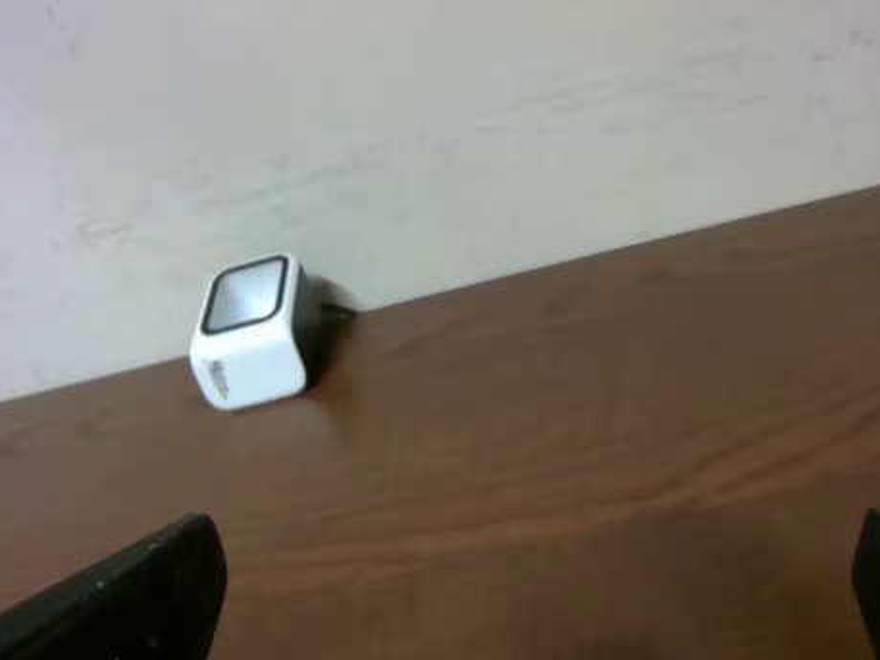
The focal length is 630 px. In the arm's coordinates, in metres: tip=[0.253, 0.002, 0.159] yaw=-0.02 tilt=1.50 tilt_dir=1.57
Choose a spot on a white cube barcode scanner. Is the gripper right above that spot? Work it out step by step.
White cube barcode scanner: pixel (253, 333)
Spot straight below the gripper: below the picture
Error right in the picture ≈ -0.252 m
Error up in the picture ≈ 0.358 m
Picture right, in the arm's axes = (cos(yaw), sin(yaw)) = (cos(-0.02), sin(-0.02)) = (1.000, -0.020)
Picture up, in the arm's axes = (-sin(yaw), cos(yaw)) = (0.020, 1.000)
Move = error right × picture right + error up × picture up = -0.252 × (1.000, -0.020) + 0.358 × (0.020, 1.000) = (-0.245, 0.363) m
Goal = tip + move = (0.253, 0.002) + (-0.245, 0.363) = (0.008, 0.365) m
Length of the move = √((-0.245)² + 0.363²) = 0.438 m
Lined up (within 0.02 m)? 0.438 ≥ 0.02, so no
